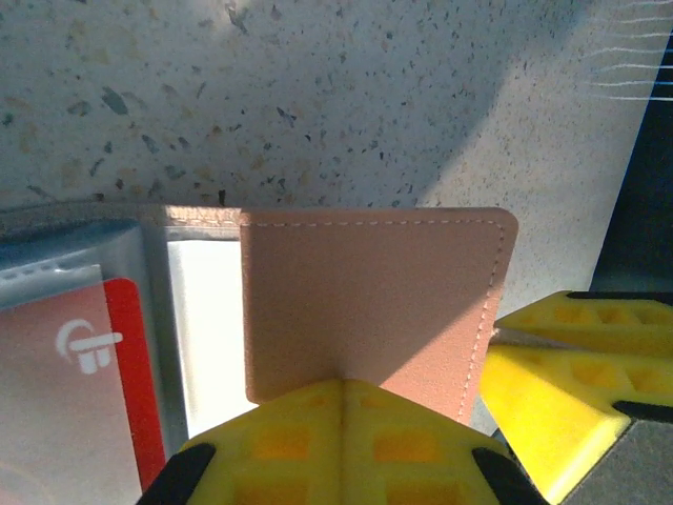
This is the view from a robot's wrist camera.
Quick one: depth of the spot at 536,375? [centimeters] Roughly is fine. Write numbers in words.
Eleven centimetres
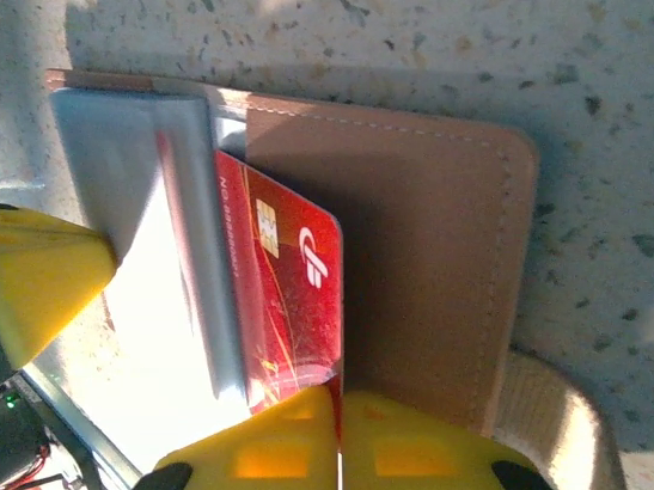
Quick one: depth of the spot at 139,336? [centimeters] Roughly is fine. Write numbers in words.
Sixteen centimetres
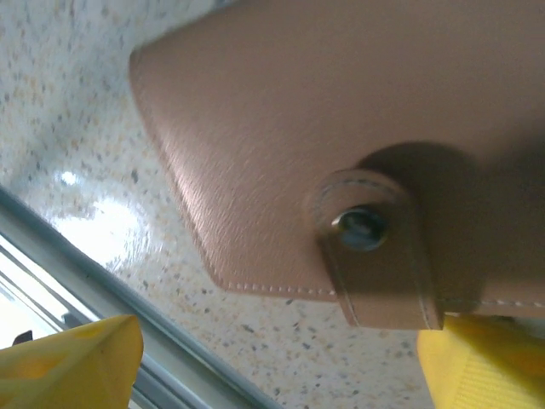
Quick one: depth of the spot at 37,313? [centimeters] Roughly is fine. Write numbers in words.
Twenty-three centimetres
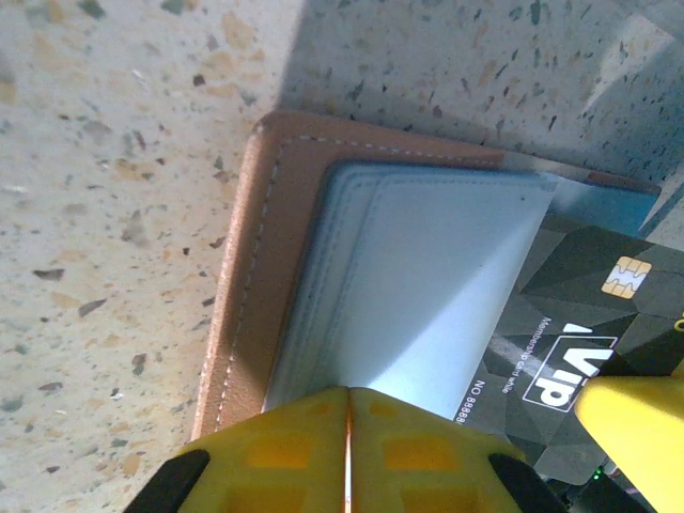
Quick one: depth of the spot at 400,103? [centimeters] Roughly is fine. Write numbers in words.
Seven centimetres
